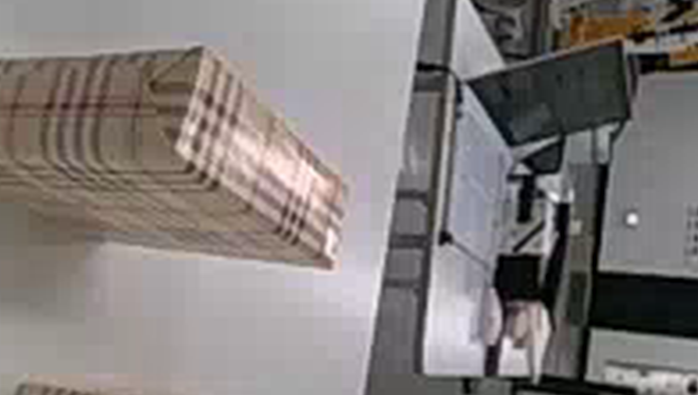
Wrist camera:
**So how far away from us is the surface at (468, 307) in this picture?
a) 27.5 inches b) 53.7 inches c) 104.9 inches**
b)

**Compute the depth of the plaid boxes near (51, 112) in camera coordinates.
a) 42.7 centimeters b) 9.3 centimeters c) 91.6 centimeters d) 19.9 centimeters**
d)

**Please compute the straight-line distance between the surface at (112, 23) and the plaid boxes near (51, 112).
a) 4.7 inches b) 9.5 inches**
a)

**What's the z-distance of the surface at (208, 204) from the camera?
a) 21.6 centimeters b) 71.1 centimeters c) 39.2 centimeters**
a)

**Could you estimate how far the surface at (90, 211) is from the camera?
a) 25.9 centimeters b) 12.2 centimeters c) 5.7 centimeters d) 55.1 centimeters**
a)

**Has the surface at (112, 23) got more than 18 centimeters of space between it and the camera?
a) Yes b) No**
a)

